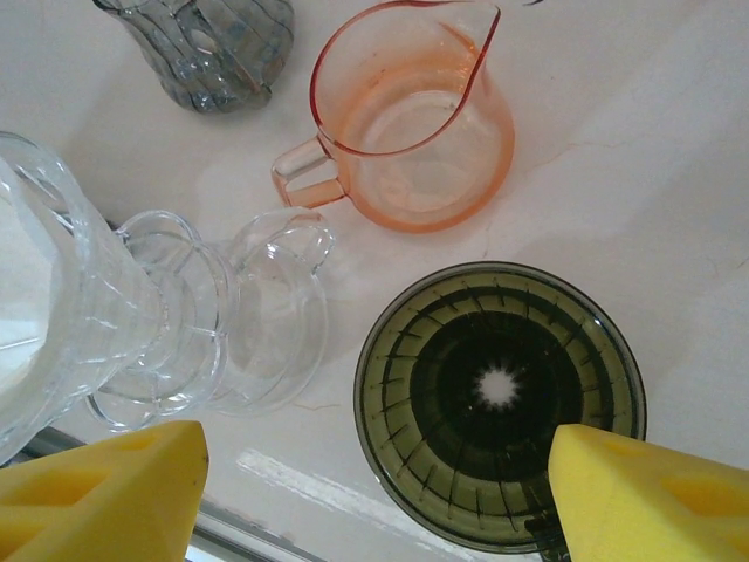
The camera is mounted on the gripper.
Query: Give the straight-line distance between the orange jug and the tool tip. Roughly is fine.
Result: 233 mm.
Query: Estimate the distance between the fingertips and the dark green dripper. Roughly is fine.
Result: 168 mm.
